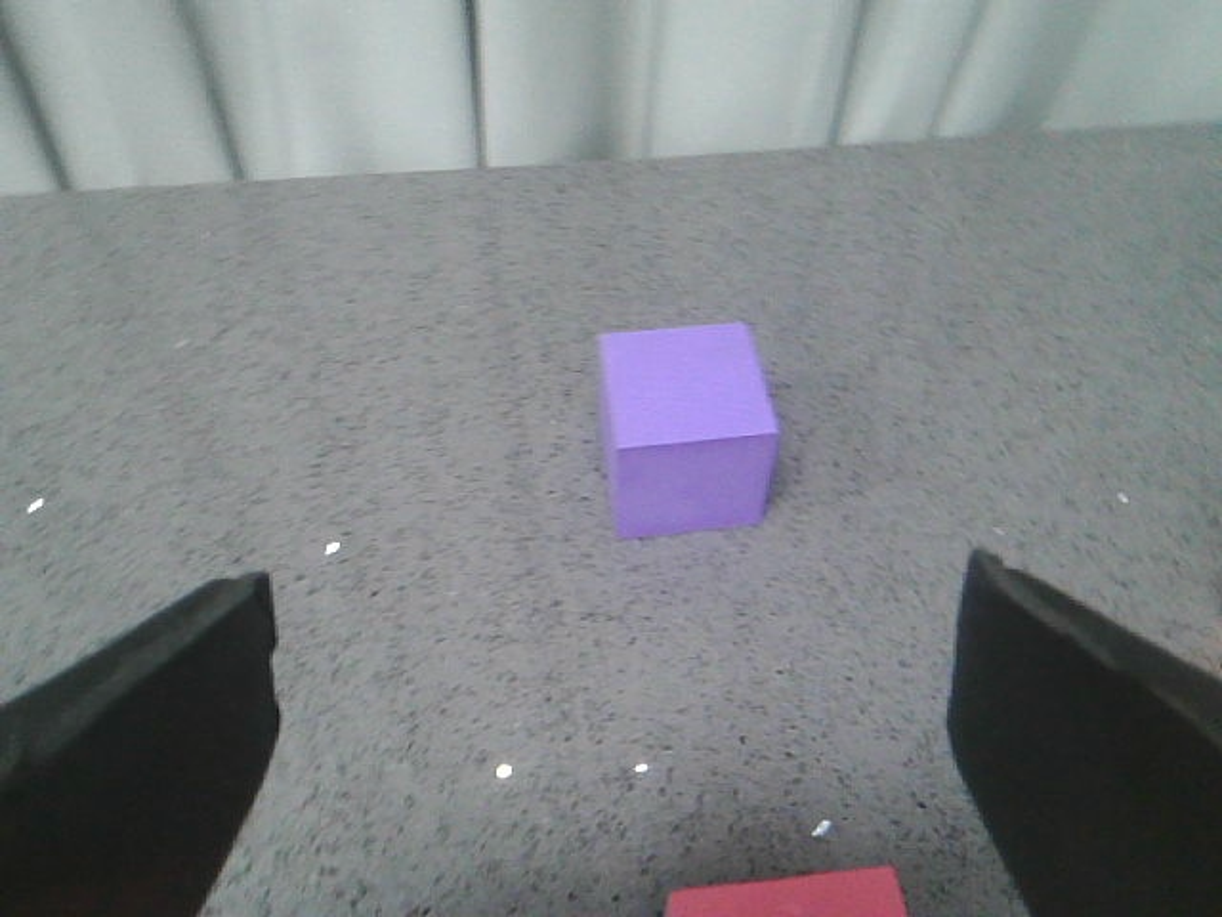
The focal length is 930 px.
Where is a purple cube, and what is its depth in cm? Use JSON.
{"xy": [690, 421], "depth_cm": 34.6}
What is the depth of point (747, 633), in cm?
35.4
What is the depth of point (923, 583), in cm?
36.9
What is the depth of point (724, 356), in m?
0.369
